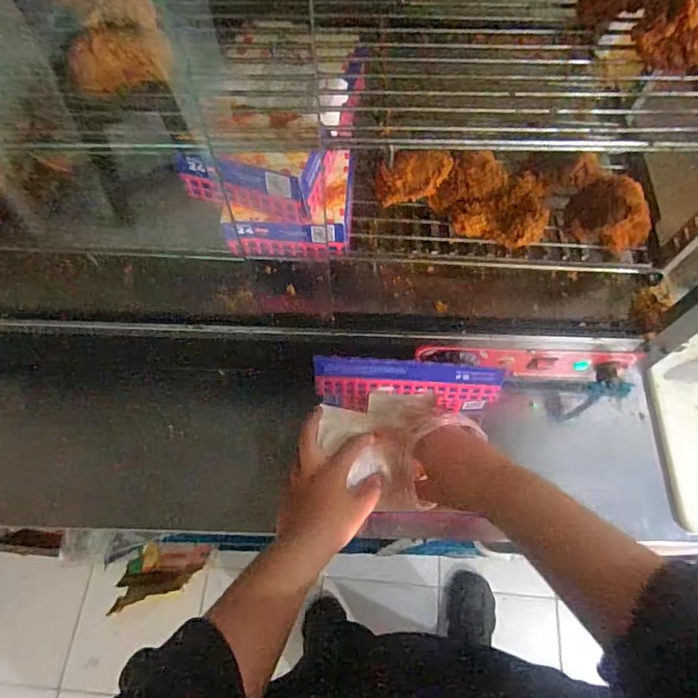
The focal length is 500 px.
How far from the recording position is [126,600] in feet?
3.312

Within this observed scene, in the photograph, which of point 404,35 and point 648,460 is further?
point 648,460

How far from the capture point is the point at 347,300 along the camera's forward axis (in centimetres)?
53.1

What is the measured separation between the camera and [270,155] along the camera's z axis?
0.397 meters

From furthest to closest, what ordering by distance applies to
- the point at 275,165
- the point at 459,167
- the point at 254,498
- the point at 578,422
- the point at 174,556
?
the point at 174,556 > the point at 254,498 > the point at 578,422 > the point at 459,167 > the point at 275,165

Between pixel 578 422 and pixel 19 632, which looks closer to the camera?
pixel 578 422

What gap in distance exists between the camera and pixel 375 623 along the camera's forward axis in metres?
1.232

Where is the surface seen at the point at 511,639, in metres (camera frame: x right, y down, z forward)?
(0.393, 0.702, 1.202)

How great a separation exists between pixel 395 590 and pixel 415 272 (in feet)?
3.330

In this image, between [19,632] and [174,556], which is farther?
[19,632]

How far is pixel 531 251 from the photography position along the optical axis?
54.3 cm

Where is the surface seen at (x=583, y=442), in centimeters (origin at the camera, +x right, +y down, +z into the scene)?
(30.0, 12.0, 63.7)

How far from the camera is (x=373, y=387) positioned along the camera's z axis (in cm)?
48.0

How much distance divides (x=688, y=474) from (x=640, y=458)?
48 millimetres

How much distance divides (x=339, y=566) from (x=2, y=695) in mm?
955

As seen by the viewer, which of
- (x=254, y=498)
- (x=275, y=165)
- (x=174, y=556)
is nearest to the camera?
(x=275, y=165)

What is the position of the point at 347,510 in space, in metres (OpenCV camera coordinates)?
(-0.002, 0.158, 0.488)

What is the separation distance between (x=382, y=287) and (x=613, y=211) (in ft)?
0.736

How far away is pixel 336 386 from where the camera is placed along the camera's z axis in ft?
1.584

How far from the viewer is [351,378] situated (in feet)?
1.552

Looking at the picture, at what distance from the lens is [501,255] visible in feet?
1.756

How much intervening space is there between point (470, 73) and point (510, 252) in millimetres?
180

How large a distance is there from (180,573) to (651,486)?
0.890 meters
